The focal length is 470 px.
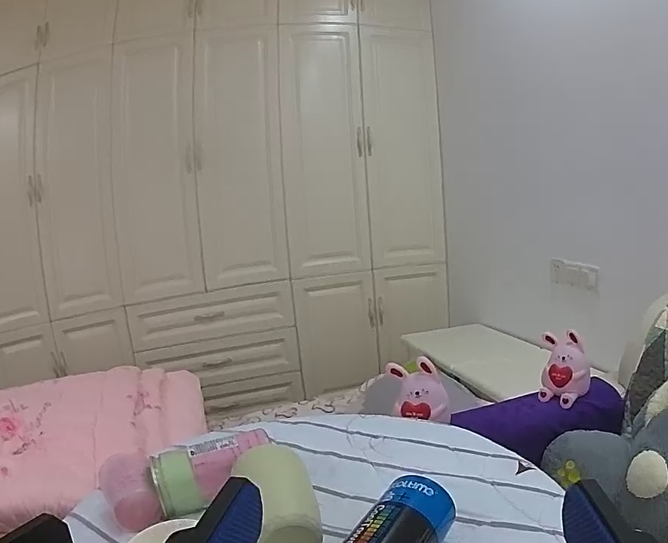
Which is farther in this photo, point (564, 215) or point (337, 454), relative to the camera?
point (564, 215)

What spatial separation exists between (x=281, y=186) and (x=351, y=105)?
521 mm

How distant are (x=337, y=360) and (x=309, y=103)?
124.9cm

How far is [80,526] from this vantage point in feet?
1.318

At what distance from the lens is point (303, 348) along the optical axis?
2.200 m

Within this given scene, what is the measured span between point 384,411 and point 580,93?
1.201 m

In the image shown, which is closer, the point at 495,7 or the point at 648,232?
the point at 648,232

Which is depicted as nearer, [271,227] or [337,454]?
[337,454]

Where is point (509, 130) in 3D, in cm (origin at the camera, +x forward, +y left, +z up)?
(169.1, -66.1, 58.1)

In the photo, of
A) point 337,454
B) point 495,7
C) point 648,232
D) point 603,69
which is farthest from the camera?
point 495,7

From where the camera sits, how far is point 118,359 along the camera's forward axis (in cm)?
199.5

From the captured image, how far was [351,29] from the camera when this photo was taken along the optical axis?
213.2cm

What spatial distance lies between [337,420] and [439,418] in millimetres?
271

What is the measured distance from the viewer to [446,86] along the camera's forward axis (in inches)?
84.53

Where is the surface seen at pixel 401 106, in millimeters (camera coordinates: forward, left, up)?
(2227, -306, 839)

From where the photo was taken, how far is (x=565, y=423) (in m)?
0.842

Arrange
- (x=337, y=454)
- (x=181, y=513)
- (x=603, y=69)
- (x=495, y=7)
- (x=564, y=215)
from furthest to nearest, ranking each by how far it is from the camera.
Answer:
1. (x=495, y=7)
2. (x=564, y=215)
3. (x=603, y=69)
4. (x=337, y=454)
5. (x=181, y=513)

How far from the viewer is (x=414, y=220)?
228.8cm

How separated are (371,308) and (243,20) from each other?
5.167 feet

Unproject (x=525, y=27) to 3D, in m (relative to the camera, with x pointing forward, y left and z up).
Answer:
(1.496, -0.664, 0.966)

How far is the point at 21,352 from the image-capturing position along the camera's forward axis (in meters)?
1.875

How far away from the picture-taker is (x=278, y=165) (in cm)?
211.8

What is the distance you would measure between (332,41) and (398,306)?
4.546 ft
